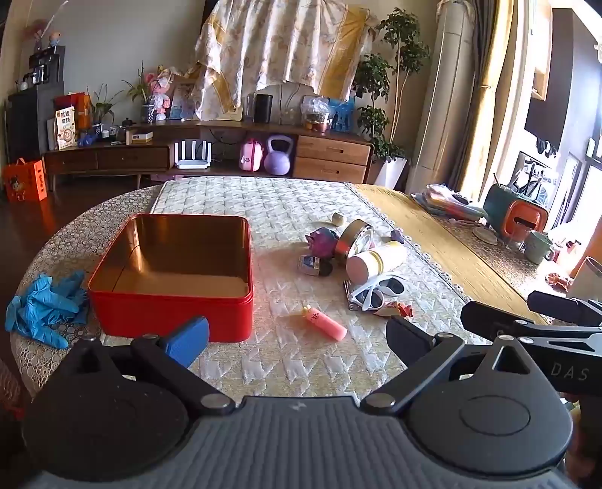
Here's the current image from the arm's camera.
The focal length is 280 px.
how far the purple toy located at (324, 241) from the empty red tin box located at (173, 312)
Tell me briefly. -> That's roughly 10.0 in.
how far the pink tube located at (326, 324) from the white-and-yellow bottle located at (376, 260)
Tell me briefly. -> That's roughly 5.5 in.
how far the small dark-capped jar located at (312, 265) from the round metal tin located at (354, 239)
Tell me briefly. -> That's roughly 2.8 in.
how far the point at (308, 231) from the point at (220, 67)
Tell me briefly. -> That's roughly 65.9 in.
